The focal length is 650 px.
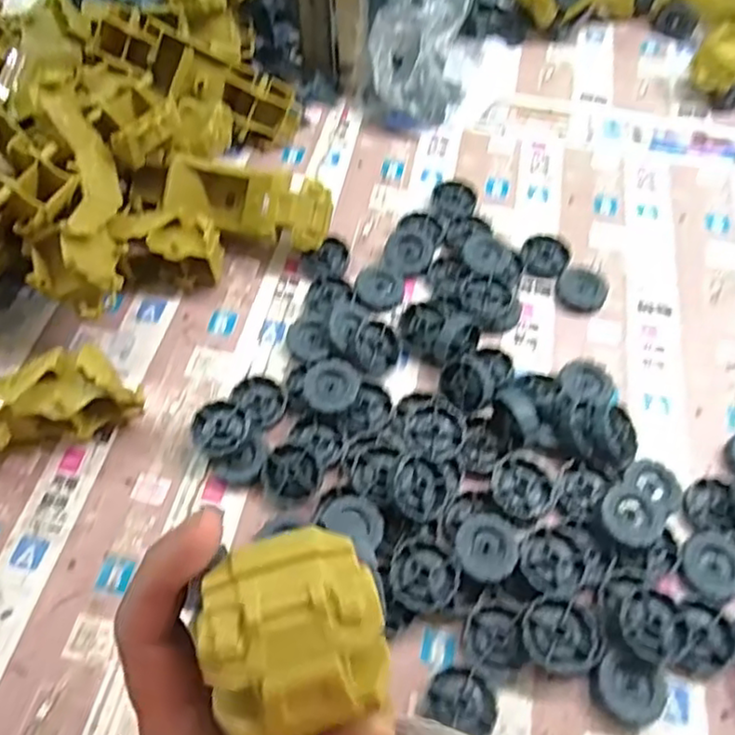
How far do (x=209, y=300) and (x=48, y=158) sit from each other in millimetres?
150

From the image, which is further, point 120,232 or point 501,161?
point 501,161

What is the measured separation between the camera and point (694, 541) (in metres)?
0.42

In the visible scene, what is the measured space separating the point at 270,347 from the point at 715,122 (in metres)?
0.49

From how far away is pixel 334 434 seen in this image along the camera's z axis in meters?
0.45

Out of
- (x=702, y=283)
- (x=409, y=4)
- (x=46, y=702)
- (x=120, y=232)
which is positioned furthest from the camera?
(x=409, y=4)

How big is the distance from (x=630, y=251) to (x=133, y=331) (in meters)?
0.41

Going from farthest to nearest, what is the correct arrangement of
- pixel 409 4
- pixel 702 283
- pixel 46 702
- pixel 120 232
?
1. pixel 409 4
2. pixel 702 283
3. pixel 120 232
4. pixel 46 702

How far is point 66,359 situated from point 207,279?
0.12 meters

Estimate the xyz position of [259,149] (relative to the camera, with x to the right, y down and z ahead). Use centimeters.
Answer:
(-10.2, -20.5, 60.3)

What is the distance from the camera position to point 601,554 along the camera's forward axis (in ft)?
1.36

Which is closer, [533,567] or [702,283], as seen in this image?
[533,567]

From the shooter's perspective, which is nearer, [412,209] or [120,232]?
[120,232]

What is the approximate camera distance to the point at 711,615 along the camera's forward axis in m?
0.40

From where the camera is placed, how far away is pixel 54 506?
1.423 ft

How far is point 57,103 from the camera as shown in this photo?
440 mm

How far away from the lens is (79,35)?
1.696ft

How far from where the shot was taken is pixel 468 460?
0.44 meters

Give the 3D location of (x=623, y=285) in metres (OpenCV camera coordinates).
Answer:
(0.207, -0.067, 0.528)

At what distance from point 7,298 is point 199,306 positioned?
158mm

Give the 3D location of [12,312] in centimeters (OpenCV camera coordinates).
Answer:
(-28.2, -4.4, 51.4)

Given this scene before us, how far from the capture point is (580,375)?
0.48 m

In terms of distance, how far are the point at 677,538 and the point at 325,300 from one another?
288 mm
